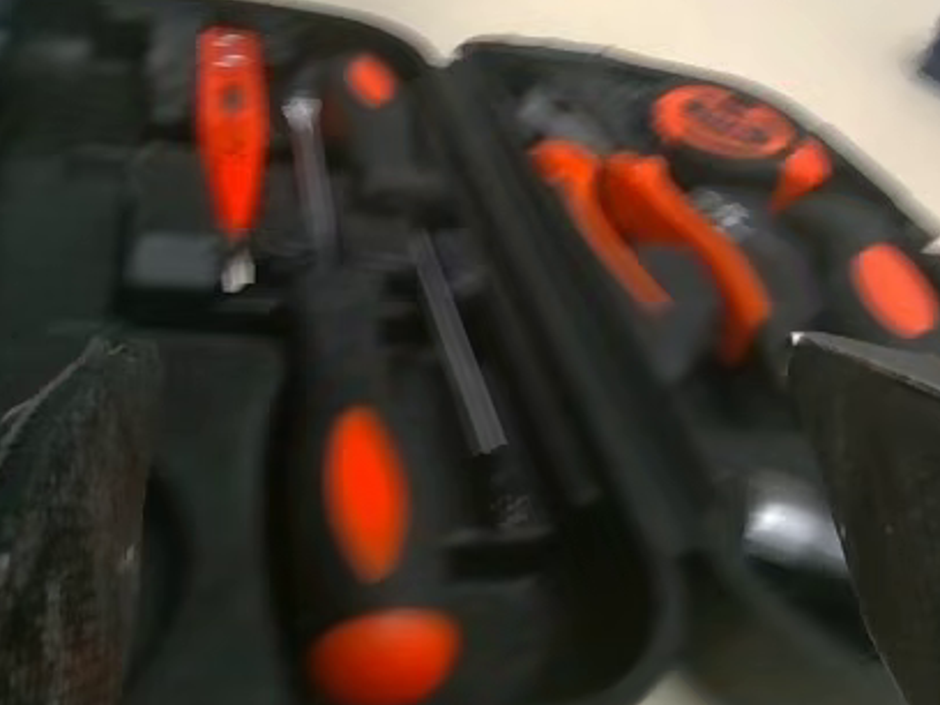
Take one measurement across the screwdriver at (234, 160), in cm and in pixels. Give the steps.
Physical size ≈ 1.6 cm
Edge pixels: (203, 160), (266, 160)
Apparent size = 266 - 203 = 63 px
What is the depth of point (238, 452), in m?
0.16
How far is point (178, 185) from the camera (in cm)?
21.5
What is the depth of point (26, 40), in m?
0.27
